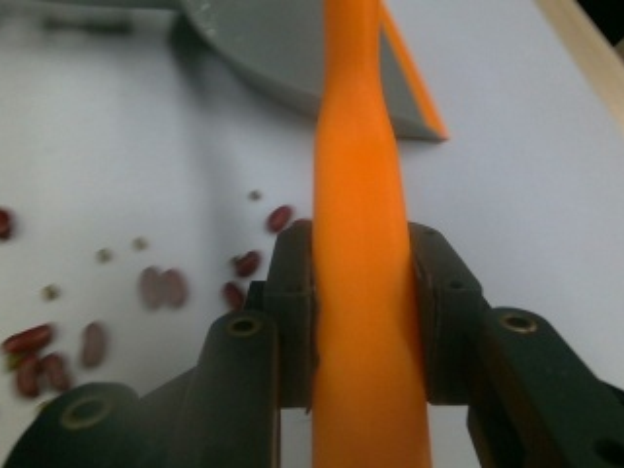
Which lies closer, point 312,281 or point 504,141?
point 312,281

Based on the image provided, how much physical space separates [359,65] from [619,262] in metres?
0.226

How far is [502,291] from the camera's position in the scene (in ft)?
0.683

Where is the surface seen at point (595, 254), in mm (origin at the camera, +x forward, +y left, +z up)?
(233, -159, -12)

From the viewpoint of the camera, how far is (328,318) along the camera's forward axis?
0.266 feet

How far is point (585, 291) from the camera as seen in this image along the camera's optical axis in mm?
219

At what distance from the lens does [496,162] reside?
25.6 cm

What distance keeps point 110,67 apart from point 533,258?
25.1 centimetres

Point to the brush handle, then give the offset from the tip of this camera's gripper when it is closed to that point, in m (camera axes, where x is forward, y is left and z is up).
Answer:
[359, 195], offset (-0.028, 0.001, 0.014)

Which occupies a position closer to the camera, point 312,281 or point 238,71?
point 312,281

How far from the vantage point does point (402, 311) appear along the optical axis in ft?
0.265

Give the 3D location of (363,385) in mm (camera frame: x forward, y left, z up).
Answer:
(76, -9, -27)

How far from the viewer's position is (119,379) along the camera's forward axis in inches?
6.08

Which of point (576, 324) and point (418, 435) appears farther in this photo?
point (576, 324)

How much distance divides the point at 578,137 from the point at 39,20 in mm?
344

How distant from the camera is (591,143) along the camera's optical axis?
0.938ft

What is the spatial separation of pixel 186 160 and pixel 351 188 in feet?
0.481

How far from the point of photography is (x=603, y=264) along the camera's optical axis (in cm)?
23.1
